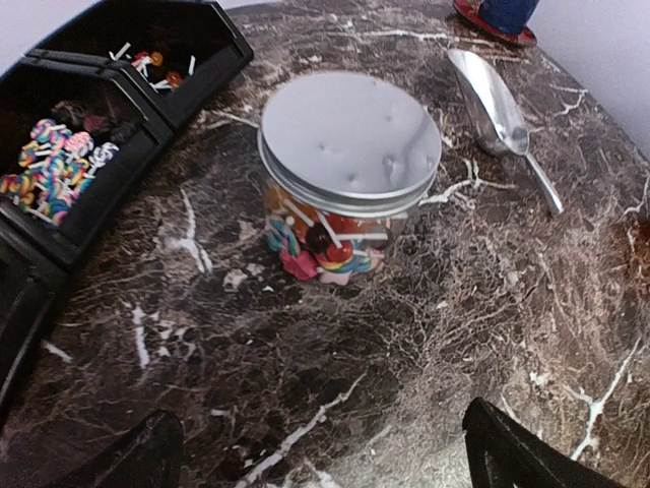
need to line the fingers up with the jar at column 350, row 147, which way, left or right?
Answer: Right, judging by the image.
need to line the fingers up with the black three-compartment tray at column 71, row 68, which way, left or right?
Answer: Left, judging by the image.
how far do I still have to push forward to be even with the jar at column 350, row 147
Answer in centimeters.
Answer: About 8.4 cm.
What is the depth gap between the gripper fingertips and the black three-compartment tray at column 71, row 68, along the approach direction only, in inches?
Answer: Estimated 6.4 in.
